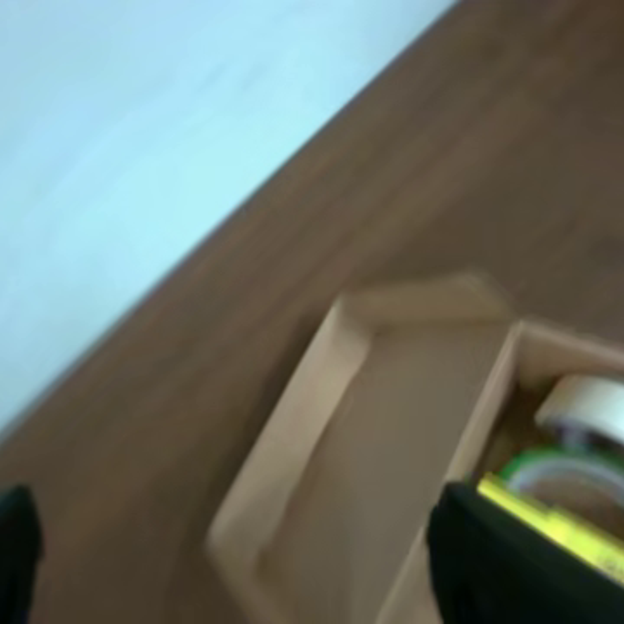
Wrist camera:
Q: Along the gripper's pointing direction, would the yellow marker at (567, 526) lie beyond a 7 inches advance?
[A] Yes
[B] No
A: B
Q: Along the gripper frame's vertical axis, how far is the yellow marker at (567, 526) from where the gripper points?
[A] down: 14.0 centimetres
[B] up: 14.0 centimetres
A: A
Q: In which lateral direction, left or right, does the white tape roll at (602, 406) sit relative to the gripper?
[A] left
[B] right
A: B
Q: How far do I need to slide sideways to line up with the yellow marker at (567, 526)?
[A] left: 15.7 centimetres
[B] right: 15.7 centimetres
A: B
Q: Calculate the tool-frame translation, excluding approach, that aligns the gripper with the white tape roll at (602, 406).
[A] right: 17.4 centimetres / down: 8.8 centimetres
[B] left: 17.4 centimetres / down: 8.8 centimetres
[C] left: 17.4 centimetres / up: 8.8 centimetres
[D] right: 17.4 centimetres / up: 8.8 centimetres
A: A
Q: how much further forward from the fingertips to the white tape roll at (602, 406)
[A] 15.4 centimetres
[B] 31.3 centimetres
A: A
